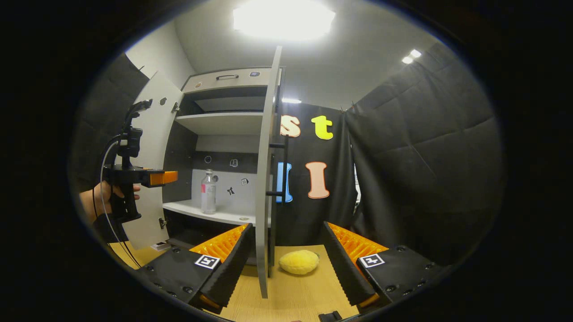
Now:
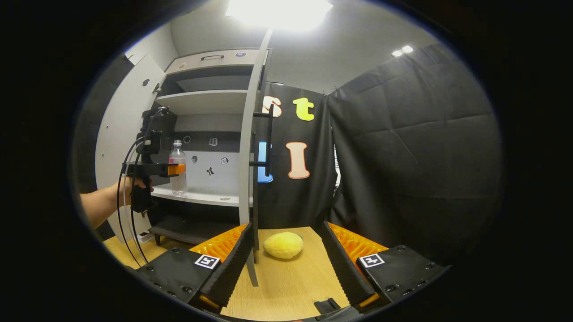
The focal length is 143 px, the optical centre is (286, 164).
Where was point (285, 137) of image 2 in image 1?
[305, 158]
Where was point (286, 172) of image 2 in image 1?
[305, 192]
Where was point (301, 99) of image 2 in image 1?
[320, 117]
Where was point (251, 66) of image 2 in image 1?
[265, 86]
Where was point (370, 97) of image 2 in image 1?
[387, 112]
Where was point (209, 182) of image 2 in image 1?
[230, 202]
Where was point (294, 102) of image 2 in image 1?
[313, 120]
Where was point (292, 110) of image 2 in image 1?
[311, 129]
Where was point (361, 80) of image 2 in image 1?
[376, 94]
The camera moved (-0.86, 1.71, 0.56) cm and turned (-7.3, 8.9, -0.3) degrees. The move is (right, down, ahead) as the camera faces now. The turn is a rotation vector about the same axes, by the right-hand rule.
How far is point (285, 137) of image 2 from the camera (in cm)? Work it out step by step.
Match in image 1: (305, 158)
Lens distortion: small
Corrected for the turn = (305, 158) rotated by (7.3, -8.9, 0.3) degrees = (283, 140)
Parallax in y = 140 - 137 = 3 px, too small to triangulate
Estimated depth ≈ 58.6 cm
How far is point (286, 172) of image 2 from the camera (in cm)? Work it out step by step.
Match in image 1: (305, 192)
Lens distortion: small
Corrected for the turn = (305, 192) rotated by (7.3, -8.9, 0.3) degrees = (282, 173)
Parallax in x = 282 - 286 = -4 px, too small to triangulate
Estimated depth ≈ 56.4 cm
